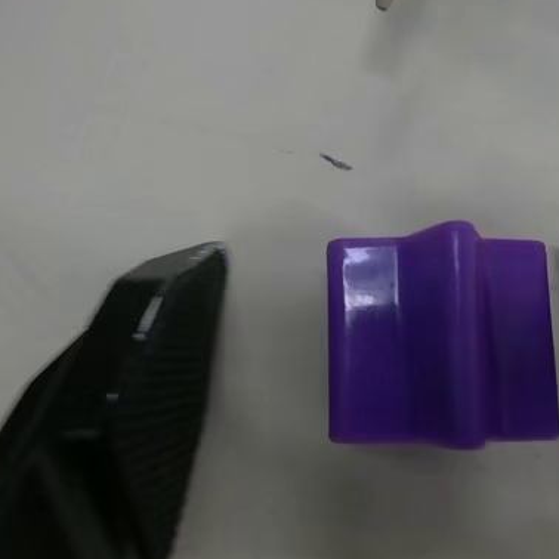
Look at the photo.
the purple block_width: 33 mm
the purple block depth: 78 mm
